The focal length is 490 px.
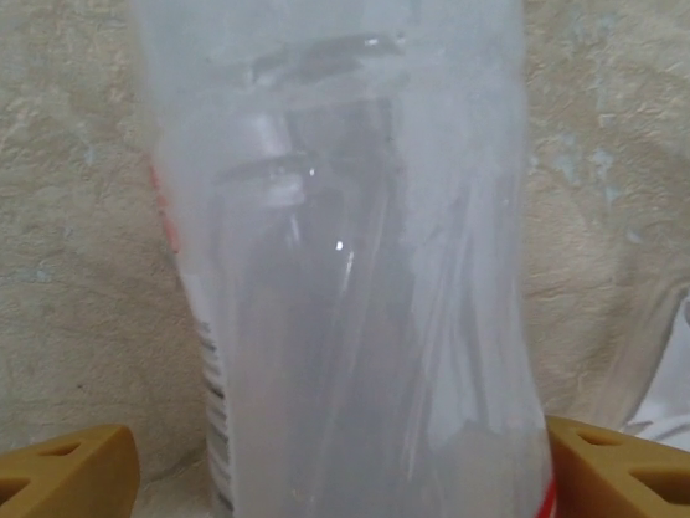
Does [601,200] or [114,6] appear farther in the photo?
[601,200]

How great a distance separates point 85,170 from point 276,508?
0.075 metres

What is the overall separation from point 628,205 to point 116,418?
0.129 meters

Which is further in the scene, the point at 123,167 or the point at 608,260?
the point at 608,260

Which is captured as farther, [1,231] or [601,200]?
[601,200]

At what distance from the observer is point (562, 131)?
0.118 metres

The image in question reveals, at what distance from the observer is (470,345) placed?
10.0cm

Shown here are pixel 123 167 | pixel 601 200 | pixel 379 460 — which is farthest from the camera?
pixel 601 200

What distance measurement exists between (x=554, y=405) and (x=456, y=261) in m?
0.045

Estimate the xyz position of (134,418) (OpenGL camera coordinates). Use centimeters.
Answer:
(-4.5, -3.4, -10.0)

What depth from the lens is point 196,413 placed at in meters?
0.102

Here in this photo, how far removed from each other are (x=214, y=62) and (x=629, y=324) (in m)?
0.115

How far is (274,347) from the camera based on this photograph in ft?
0.308

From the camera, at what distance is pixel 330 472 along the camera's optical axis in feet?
0.258

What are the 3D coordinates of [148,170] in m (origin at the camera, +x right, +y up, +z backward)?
(-0.041, 0.019, -0.100)

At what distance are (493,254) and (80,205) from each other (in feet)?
0.294

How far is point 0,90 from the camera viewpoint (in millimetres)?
94

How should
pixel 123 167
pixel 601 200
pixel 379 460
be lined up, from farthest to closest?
pixel 601 200, pixel 123 167, pixel 379 460

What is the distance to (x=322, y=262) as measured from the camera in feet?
0.319

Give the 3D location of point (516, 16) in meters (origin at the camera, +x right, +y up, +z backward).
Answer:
(0.040, 0.057, -0.115)

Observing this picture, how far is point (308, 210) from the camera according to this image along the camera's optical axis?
99mm

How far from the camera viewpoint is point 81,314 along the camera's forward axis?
9.7 cm

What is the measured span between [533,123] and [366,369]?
71 millimetres
